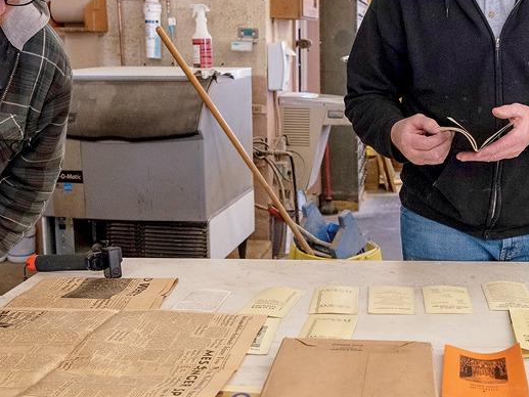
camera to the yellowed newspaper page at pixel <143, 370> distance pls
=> Close to 124 centimetres.
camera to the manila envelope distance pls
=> Close to 119 centimetres.
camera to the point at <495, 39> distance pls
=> Close to 169 centimetres.
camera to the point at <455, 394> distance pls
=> Close to 118 centimetres.
